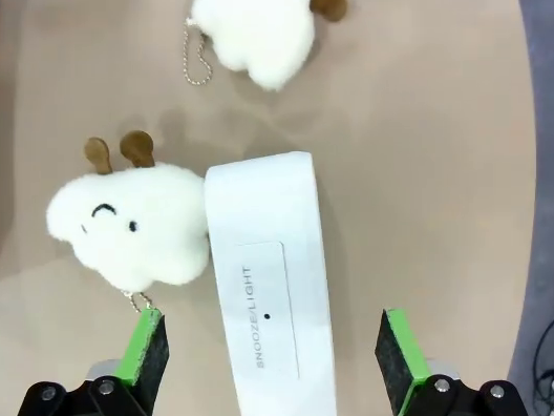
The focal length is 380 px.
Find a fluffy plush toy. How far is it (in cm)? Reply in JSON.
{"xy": [128, 238], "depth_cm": 18.8}
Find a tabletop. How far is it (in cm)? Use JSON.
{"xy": [428, 118], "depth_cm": 20.7}
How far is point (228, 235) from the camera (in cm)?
15.6
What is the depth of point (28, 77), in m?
0.231
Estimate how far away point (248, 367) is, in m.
0.165
